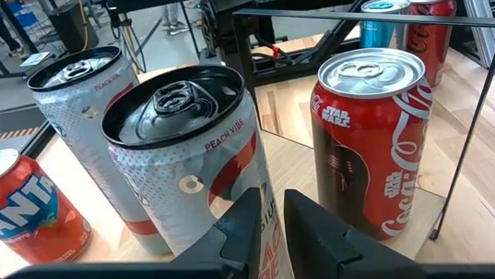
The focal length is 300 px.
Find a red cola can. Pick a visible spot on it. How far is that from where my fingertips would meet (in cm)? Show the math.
Where the fingertips would meet: at (272, 201), depth ≈ 11.0 cm
Red cola can: at (370, 100), depth ≈ 14.6 cm
Ahead = object depth − fingertip depth = 14.6 − 11.0 = 3.6 cm
Right of the fingertips ≈ 5.1 cm
Down from the fingertips ≈ -4.3 cm
Total distance = √(ahead² + right² + down²) = √(3.6² + 5.1² + (-4.3)²) = 7.6 cm
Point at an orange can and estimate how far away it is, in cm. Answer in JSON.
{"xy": [9, 197], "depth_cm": 25.3}
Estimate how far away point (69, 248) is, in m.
0.307
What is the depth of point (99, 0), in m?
0.854
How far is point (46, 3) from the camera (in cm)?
390.6
